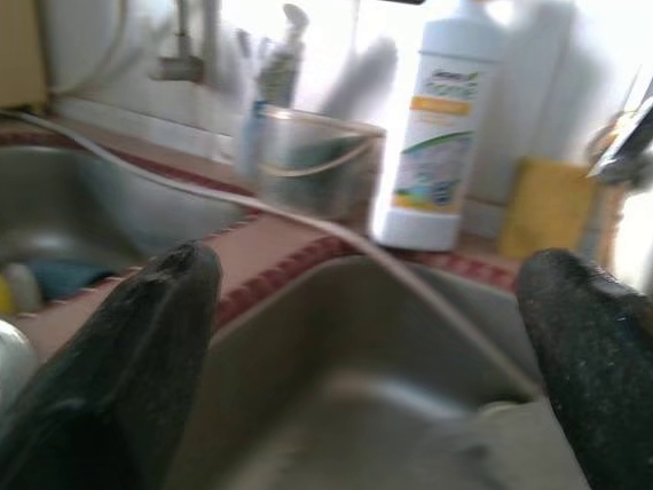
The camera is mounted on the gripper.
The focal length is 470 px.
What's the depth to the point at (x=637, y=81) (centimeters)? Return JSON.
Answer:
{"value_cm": 36.0}
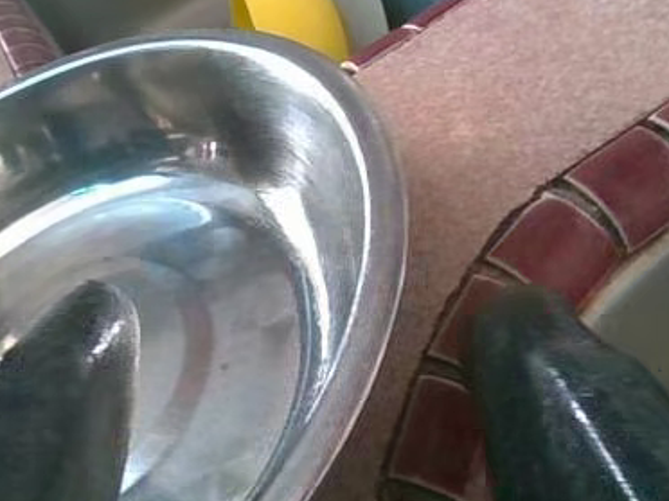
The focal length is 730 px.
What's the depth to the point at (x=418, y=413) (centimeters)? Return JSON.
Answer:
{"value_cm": 11.2}
